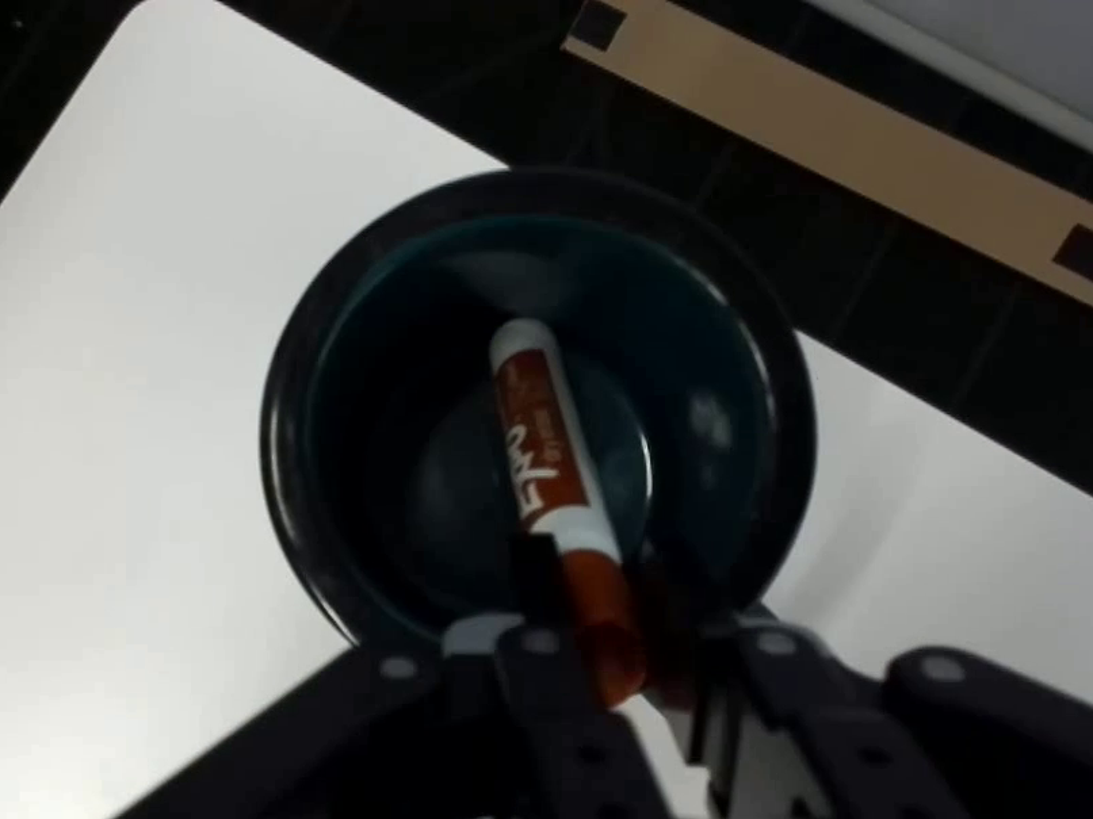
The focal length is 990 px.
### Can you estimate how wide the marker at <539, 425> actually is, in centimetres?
1.6 cm

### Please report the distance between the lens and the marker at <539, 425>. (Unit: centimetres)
20.5 cm

